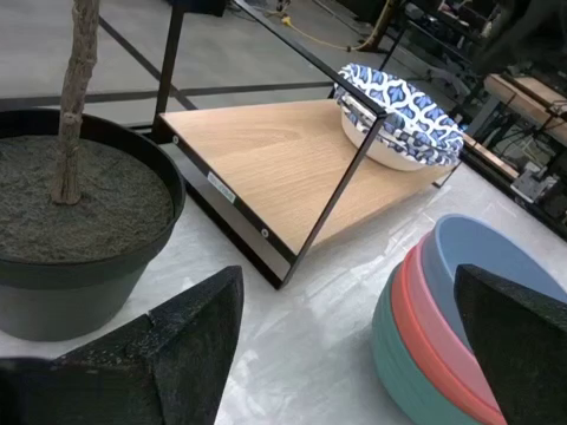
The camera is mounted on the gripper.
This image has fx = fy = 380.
<question>How far is point (x=421, y=220) located from the shelf plank seen at (x=277, y=154)? Write numbers in words.</question>
<answer>Twenty-two centimetres</answer>
<question>Distance of point (x=548, y=194) from the lens? Write numbers in words.</question>
<answer>Sixty-four centimetres</answer>
<question>What's the depth of the shelf plank seen at (x=277, y=154) in this frame? Write numbers in words.</question>
<answer>Thirty-eight centimetres</answer>
<question>What's the distance to point (x=18, y=122) from the camera position? Write numbers in words.</question>
<answer>Twenty-two centimetres</answer>
<question>Checking: how far is point (x=145, y=332) from my camera right now? Write numbers in words.</question>
<answer>Seven centimetres</answer>
<question>Looking at this photo, would you say point (x=1, y=341) is nearer to the camera than point (x=209, y=98)? (yes/no)</question>
<answer>Yes</answer>
